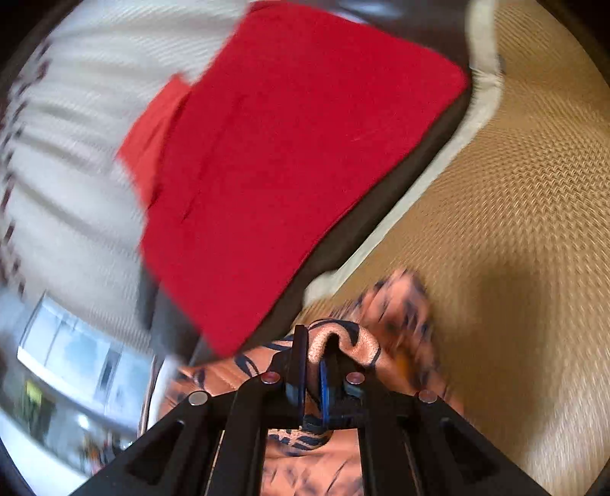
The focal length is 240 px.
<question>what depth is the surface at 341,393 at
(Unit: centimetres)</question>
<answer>The camera is 7.1 cm from the surface at 341,393.</answer>
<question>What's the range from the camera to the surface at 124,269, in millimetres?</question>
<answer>909 mm, roughly.</answer>
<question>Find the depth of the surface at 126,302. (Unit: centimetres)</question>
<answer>Estimated at 101.7 cm.</answer>
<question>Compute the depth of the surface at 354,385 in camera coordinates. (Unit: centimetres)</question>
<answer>Around 7.1 cm.</answer>
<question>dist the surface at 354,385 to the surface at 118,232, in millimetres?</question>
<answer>Roughly 1159 mm.</answer>
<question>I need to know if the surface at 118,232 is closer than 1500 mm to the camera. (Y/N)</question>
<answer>Y.</answer>
